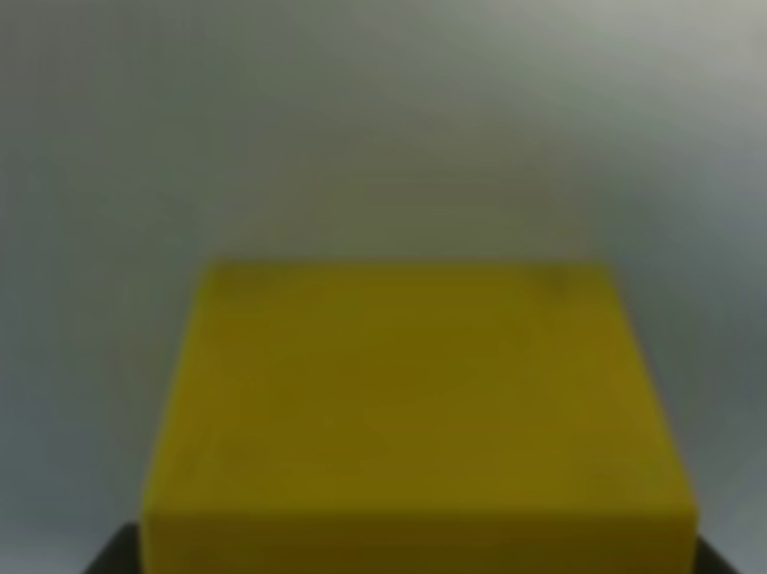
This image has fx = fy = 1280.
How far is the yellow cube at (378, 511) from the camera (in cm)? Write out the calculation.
Real span ≈ 4.1 cm
Edge pixels: (144, 511), (694, 511)
Span in pixels = 694 - 144 = 550 px
Depth = focal length * real span / span in pixels = 1280 * 4.1 / 550 = 9.5 cm
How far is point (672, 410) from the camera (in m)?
0.134
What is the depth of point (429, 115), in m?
0.119
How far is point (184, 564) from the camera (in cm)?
9.5
